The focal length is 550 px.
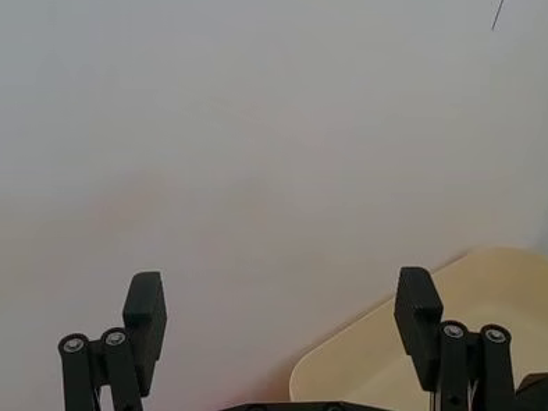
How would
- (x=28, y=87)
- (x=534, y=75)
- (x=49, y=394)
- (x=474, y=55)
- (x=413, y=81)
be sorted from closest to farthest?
(x=28, y=87), (x=49, y=394), (x=413, y=81), (x=474, y=55), (x=534, y=75)

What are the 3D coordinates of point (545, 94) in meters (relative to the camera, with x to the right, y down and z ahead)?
(0.268, -0.110, 0.549)

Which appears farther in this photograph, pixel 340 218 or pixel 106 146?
pixel 340 218

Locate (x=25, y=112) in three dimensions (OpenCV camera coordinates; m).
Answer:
(-0.099, -0.037, 0.219)

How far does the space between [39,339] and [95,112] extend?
115mm

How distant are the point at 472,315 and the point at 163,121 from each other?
44.0 cm

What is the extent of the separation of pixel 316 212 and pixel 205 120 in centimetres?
12.2

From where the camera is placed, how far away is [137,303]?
0.16 meters

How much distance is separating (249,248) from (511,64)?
11.52 inches

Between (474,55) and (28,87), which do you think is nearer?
(28,87)

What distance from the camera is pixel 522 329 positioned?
1.859ft

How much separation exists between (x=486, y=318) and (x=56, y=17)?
0.52 meters

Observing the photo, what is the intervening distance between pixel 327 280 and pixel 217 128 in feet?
0.58

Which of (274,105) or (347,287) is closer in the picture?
(274,105)

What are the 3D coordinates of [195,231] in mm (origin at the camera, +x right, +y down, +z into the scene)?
(-44, 15, 306)

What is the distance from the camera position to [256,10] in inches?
10.81

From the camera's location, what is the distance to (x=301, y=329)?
41.8cm

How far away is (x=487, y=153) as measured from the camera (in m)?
0.51

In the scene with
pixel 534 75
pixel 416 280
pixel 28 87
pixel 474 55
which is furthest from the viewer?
pixel 534 75

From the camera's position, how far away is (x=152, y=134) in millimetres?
262

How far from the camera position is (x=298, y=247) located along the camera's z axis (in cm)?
37.5

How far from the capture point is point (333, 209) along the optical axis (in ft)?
1.26

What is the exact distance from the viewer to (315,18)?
30.2cm
